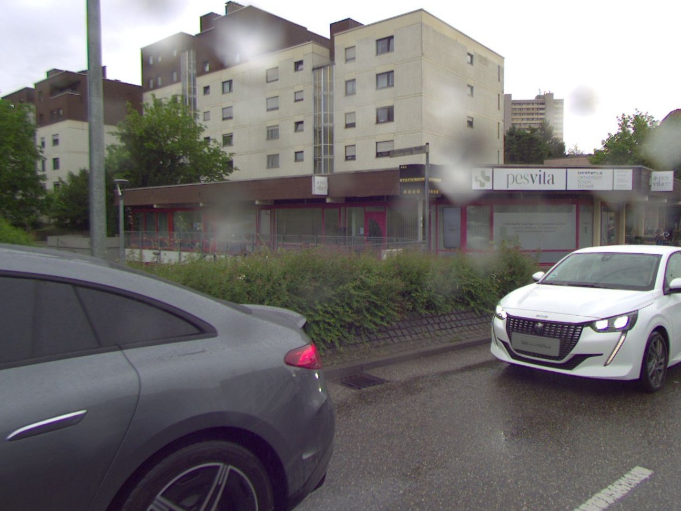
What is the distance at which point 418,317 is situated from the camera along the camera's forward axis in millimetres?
7647

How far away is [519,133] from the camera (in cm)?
6617

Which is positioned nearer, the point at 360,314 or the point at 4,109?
the point at 360,314

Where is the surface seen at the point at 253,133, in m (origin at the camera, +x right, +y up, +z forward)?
(-8.77, 11.82, 52.82)

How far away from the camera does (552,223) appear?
2156cm

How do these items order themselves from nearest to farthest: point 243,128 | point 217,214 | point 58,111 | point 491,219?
point 491,219 → point 217,214 → point 243,128 → point 58,111

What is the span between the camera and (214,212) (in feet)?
106

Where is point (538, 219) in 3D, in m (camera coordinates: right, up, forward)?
(8.30, 1.43, 21.49)

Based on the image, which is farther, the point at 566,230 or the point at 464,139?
the point at 464,139

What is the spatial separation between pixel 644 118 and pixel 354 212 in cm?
3010

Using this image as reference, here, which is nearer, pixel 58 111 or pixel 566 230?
pixel 566 230

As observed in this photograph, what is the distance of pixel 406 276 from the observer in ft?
25.4

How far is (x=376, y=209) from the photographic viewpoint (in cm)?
2722

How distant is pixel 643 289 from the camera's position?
5357 mm

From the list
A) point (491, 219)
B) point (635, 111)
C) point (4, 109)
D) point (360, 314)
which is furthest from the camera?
point (635, 111)

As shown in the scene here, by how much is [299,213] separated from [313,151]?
20842 mm

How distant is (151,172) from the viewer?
3911 centimetres

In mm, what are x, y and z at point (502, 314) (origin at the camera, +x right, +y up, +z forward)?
(1861, -652, 5951)

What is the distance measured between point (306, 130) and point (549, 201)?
1193 inches

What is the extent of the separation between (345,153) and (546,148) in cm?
4153

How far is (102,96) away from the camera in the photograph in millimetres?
5902

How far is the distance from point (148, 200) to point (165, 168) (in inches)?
239

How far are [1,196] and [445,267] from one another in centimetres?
4857
